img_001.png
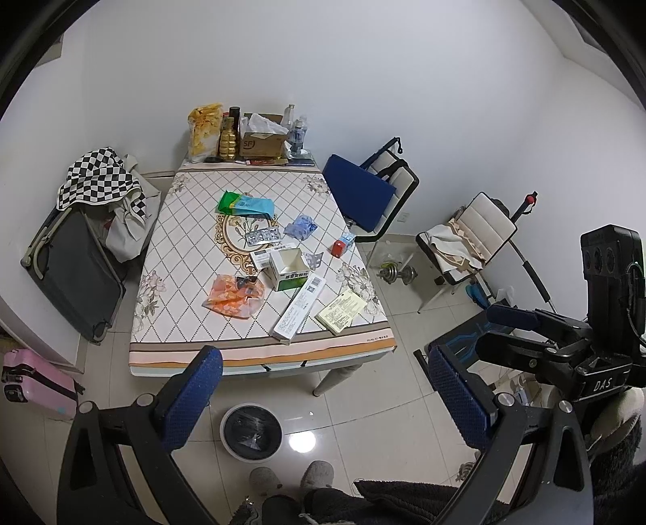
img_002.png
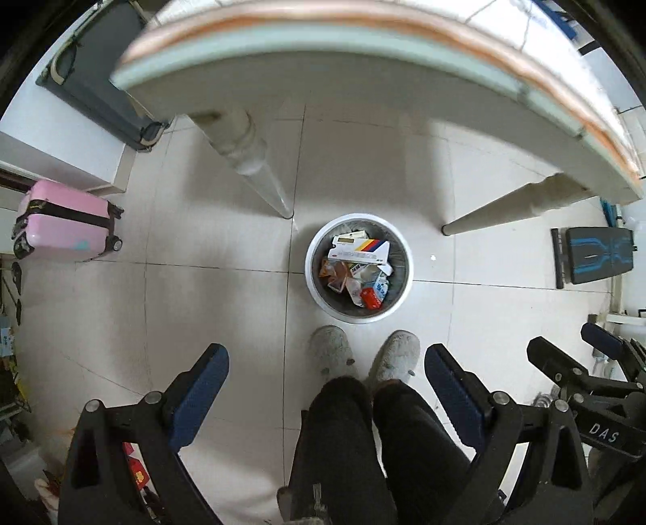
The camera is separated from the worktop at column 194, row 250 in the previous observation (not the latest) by 66.7cm.
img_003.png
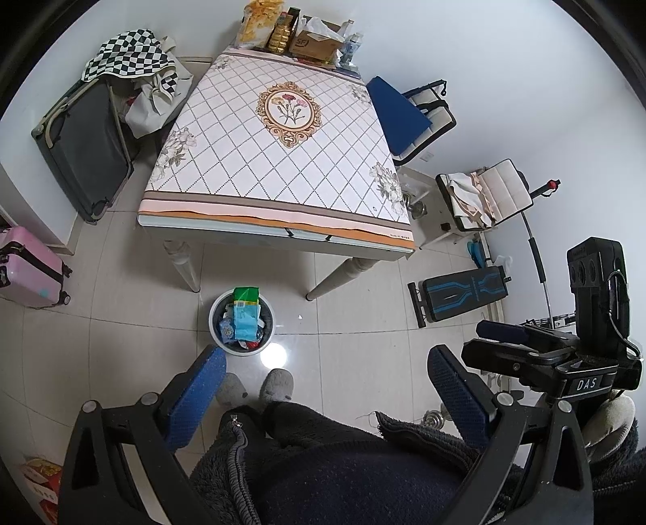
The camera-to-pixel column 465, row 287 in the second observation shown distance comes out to 67.8cm.
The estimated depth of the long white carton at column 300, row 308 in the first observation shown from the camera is 59.9cm.
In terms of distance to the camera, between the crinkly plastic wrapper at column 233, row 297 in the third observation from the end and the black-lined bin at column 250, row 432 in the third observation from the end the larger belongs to the black-lined bin.
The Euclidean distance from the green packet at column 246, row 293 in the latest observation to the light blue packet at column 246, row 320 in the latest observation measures 9.8cm.
